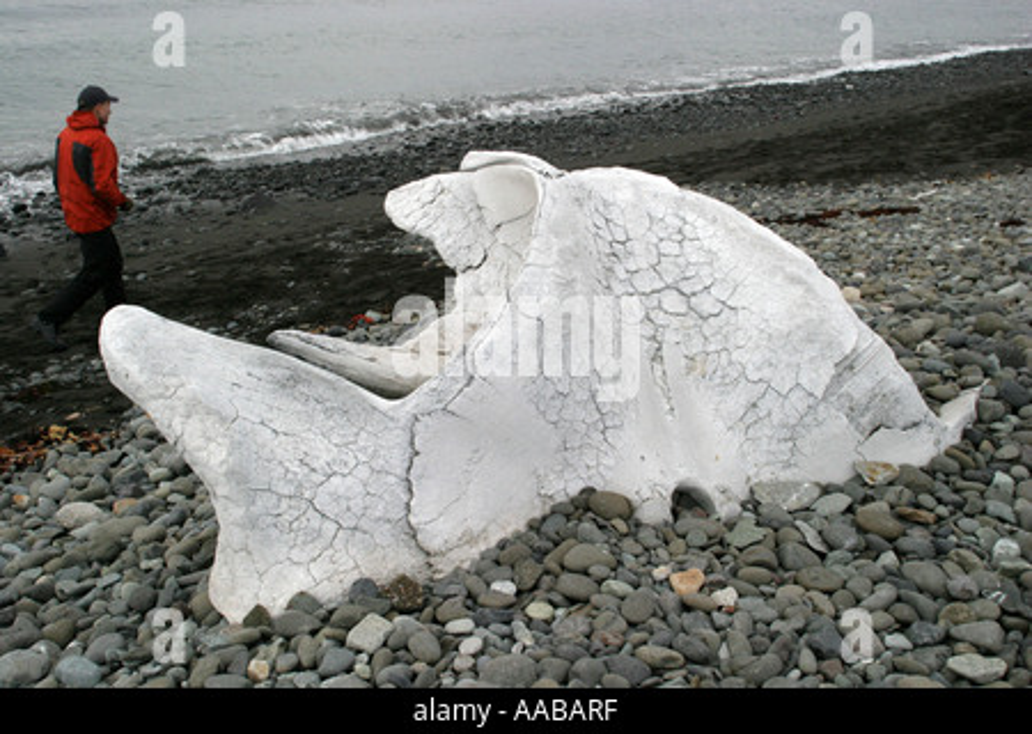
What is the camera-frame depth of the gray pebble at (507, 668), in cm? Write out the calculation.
Edge pixels: (478, 670), (536, 670)
Actual size parallel to the image plane ≈ 20.4 cm
Apparent size = 536 - 478 = 58 px
Focal length ≈ 830 px
Distance = focal length × actual size / apparent size = 830 × 20.4 / 58 = 291.9 cm
